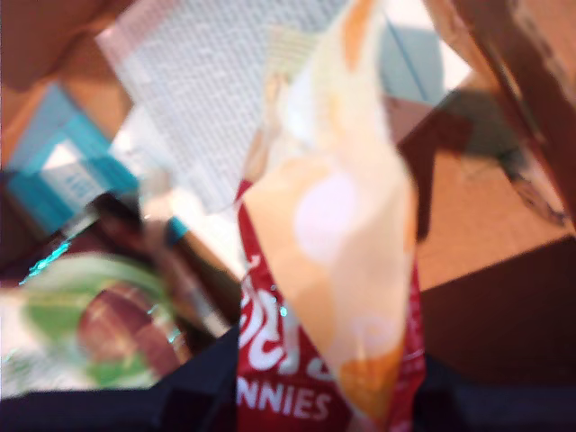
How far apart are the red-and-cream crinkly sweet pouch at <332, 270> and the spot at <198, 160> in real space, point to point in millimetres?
104mm
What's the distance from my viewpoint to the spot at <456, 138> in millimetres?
123mm
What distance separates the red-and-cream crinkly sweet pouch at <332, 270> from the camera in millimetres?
64mm
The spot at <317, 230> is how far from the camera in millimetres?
64mm
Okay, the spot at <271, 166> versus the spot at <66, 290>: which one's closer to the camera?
the spot at <271, 166>
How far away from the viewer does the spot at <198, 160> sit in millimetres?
153mm
